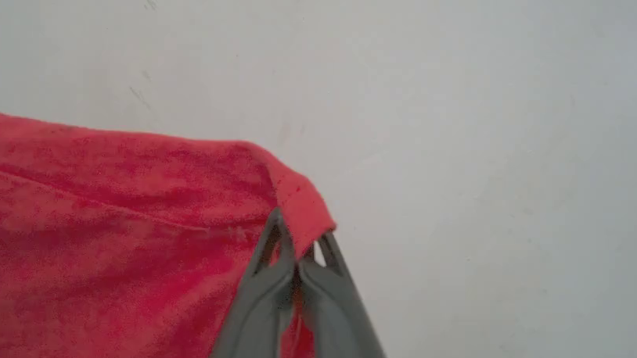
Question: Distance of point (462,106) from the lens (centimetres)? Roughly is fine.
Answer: It's 34 centimetres away.

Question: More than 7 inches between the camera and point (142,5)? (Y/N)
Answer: Y

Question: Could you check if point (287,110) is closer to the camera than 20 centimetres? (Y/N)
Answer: N

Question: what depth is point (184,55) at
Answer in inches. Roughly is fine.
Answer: I'd estimate 14 inches.

